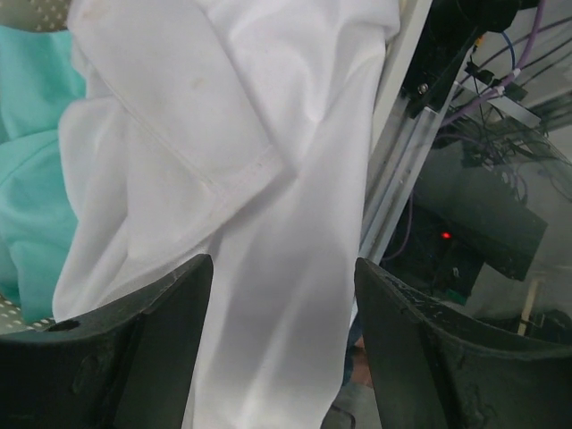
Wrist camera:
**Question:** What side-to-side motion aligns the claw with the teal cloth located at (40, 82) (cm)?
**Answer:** left 17.1 cm

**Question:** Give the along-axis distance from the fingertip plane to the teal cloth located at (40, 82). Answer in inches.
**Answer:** 5.5 in

